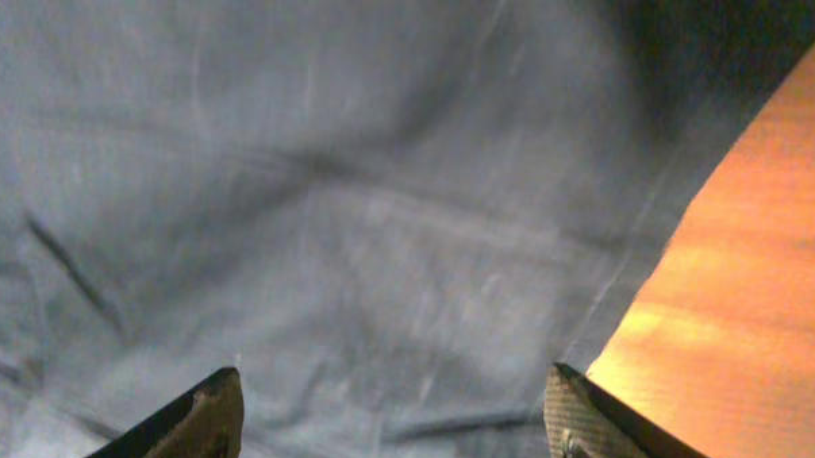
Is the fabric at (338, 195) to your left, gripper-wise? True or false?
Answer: True
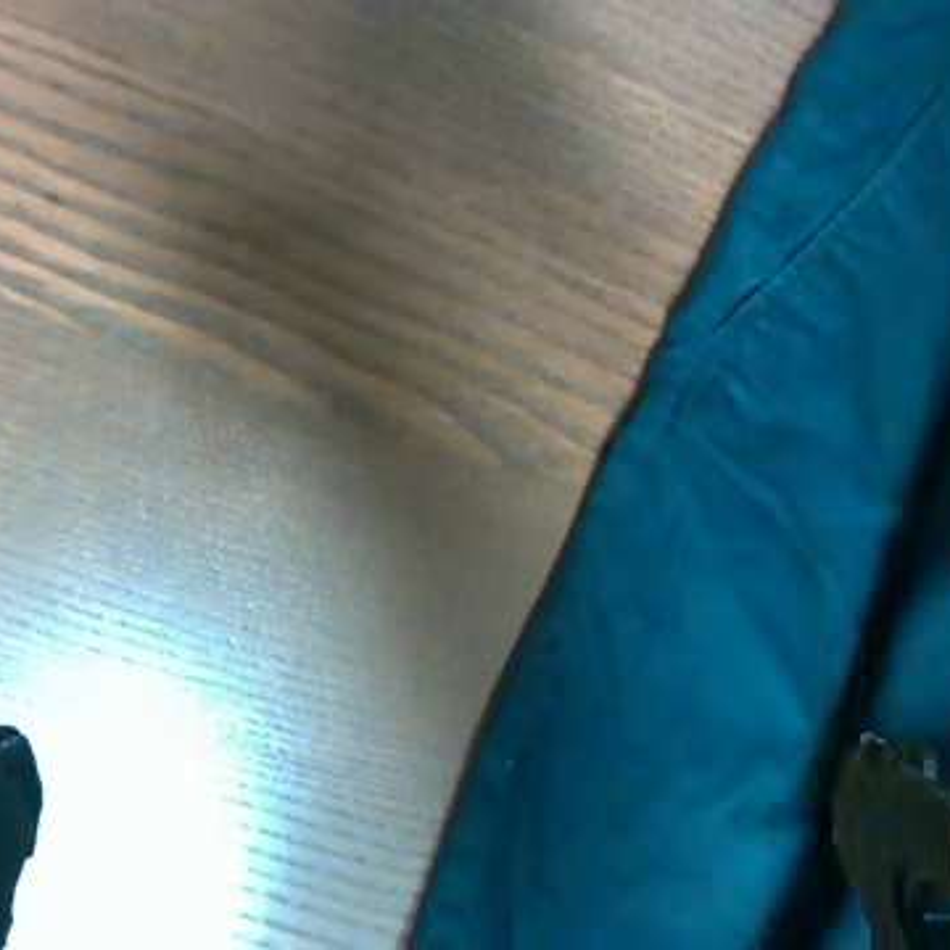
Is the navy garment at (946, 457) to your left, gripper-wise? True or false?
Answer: False
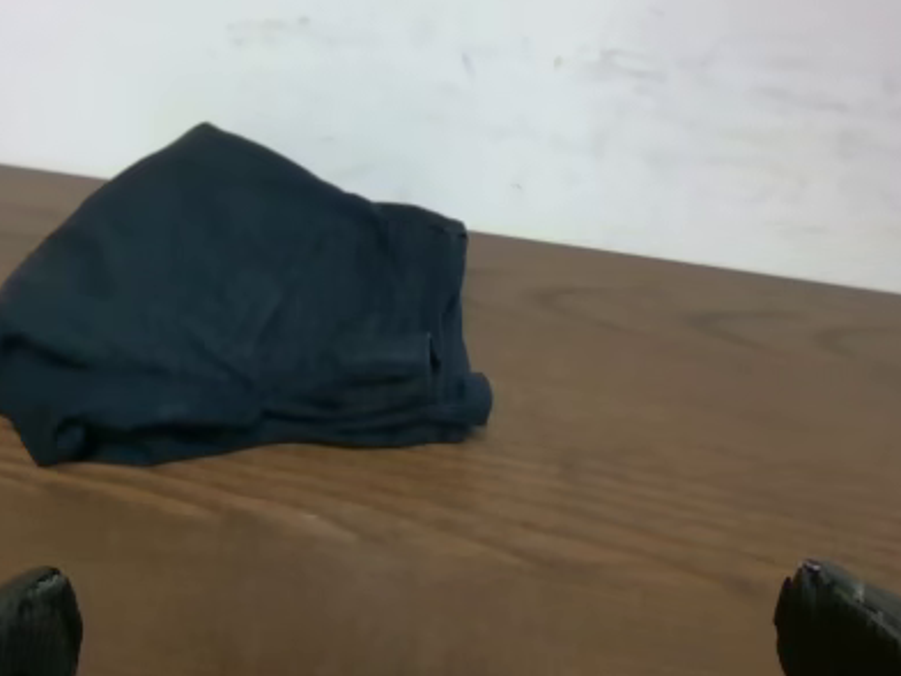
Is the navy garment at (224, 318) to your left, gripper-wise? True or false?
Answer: True
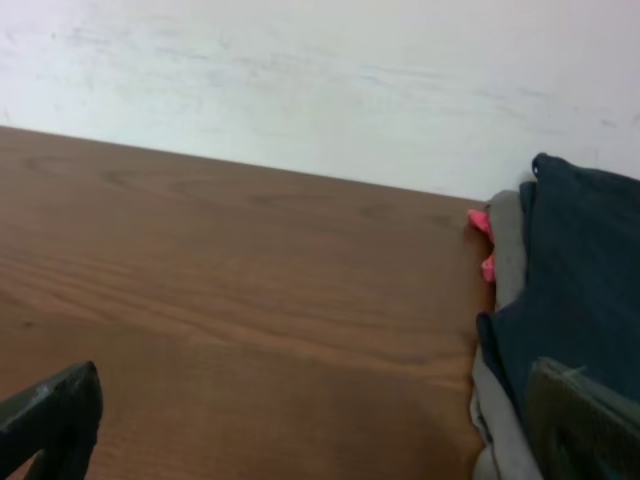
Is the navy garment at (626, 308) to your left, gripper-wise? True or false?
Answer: False
